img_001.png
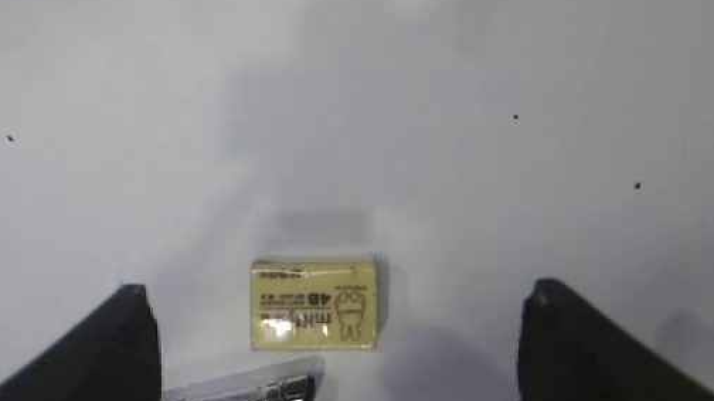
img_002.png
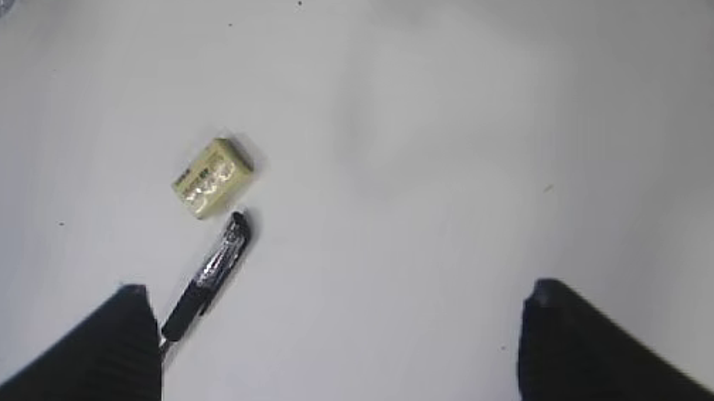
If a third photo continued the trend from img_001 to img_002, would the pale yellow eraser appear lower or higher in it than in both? higher
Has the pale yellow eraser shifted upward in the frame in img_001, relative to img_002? no
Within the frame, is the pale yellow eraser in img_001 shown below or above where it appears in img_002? below
